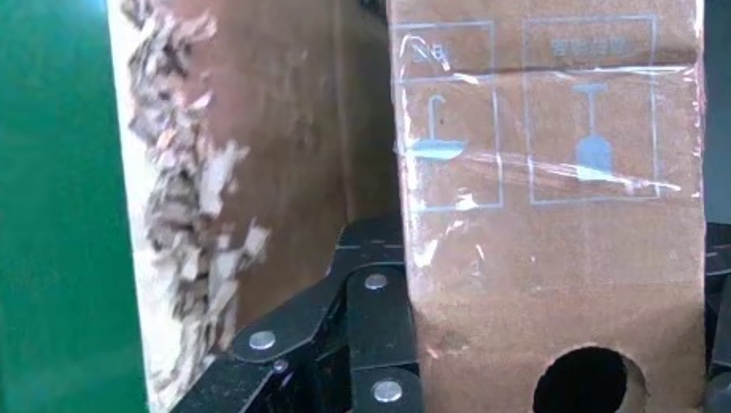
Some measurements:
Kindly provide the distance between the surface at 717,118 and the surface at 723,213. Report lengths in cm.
5.8 centimetres.
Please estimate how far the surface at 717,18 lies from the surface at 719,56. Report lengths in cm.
2.2 centimetres.
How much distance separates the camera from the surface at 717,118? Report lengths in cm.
38.7 centimetres.
